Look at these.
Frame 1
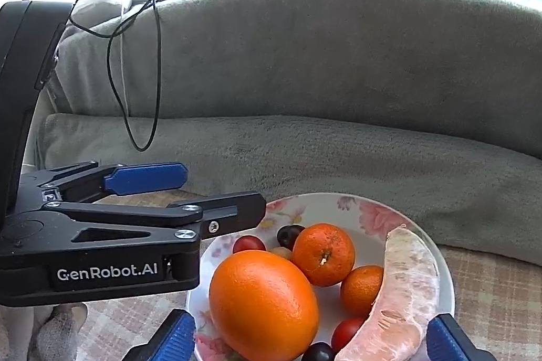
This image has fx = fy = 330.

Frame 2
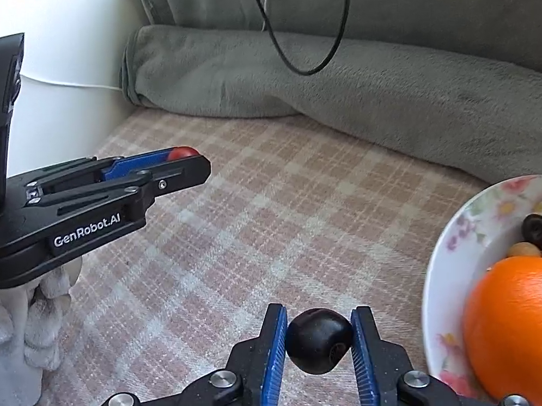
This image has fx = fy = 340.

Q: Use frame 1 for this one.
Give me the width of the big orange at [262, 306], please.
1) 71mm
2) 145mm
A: 1
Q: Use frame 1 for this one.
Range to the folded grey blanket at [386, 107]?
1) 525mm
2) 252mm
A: 2
